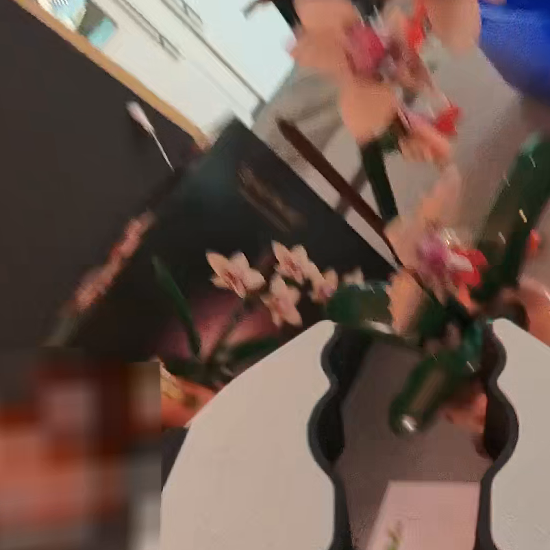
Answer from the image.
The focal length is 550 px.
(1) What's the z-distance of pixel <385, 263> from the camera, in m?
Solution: 0.468m.
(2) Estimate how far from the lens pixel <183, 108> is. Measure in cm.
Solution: 519.9cm.
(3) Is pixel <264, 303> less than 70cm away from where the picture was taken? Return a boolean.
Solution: True
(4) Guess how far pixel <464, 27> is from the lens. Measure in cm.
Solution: 16.0cm.
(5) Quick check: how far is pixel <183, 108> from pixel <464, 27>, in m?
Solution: 5.236m.
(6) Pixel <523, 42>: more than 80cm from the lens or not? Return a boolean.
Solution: False
